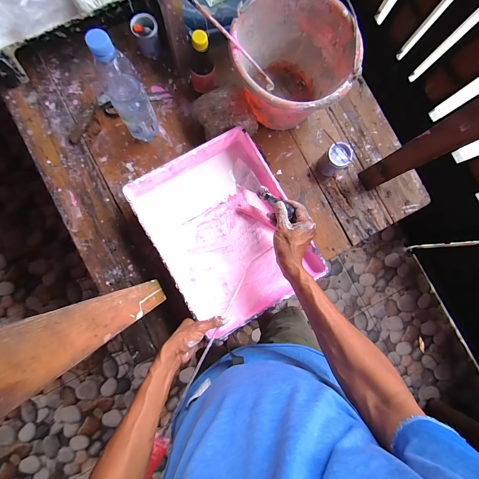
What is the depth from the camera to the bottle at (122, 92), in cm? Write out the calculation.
Opposite edges: (94, 28), (148, 141)
Physical span across the view ≈ 23.5 cm
Span in the image = √((148 − 94)² + (141 − 28)²) = 125 px
Focal length ≈ 260 px
Distance = focal length × physical span / span in the image = 260 × 23.5 / 125 = 48.9 cm
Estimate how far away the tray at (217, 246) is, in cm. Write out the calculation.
Opposite edges: (178, 156), (267, 310)
Physical span across the view ≈ 37.6 cm
Span in the image = √((267 − 178)² + (310 − 156)²) = 178 px
Distance = focal length × physical span / span in the image = 260 × 37.6 / 178 = 54.9 cm
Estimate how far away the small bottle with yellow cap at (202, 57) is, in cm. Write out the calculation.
Opposite edges: (197, 29), (204, 93)
Physical span across the view ≈ 13.8 cm
Span in the image = √((204 − 197)² + (93 − 29)²) = 64 px
Distance = focal length × physical span / span in the image = 260 × 13.8 / 64 = 56.1 cm
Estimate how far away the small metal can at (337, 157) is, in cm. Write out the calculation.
Opposite edges: (349, 144), (322, 175)
Physical span across the view ≈ 9.5 cm
Span in the image = √((349 − 322)² + (175 − 144)²) = 41 px
Distance = focal length × physical span / span in the image = 260 × 9.5 / 41 = 60.2 cm
